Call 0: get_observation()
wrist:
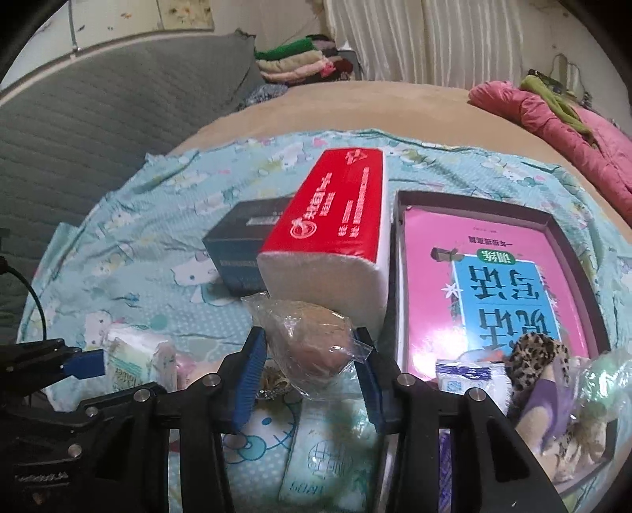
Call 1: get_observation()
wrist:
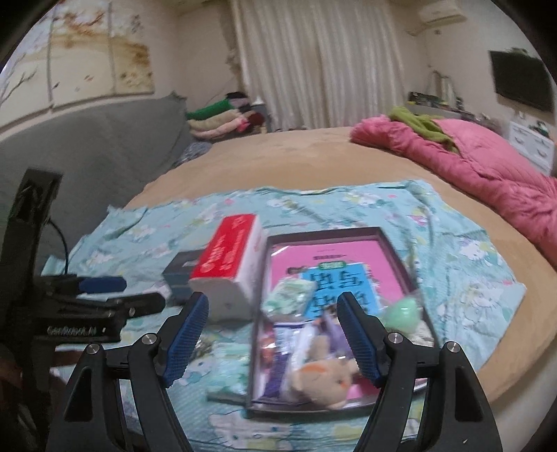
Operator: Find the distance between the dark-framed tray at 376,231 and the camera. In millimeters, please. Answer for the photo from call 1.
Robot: 389
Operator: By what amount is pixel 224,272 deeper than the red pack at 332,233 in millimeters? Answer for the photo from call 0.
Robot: 84
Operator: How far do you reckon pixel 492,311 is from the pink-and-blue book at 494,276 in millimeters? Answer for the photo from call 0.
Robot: 42
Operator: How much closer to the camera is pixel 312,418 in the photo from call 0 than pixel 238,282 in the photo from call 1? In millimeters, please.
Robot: 136
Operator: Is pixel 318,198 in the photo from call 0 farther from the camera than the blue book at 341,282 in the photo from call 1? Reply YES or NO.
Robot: NO
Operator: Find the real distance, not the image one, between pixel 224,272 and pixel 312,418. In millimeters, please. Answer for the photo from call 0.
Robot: 154
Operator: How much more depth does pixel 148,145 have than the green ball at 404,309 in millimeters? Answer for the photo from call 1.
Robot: 893
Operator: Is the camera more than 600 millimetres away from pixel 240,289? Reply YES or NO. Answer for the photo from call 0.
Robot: NO
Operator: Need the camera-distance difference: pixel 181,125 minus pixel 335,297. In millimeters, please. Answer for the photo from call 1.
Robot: 1217
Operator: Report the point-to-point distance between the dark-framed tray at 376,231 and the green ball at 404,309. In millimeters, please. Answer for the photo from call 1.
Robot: 210
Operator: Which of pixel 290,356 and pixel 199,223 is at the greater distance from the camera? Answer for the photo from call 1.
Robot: pixel 199,223
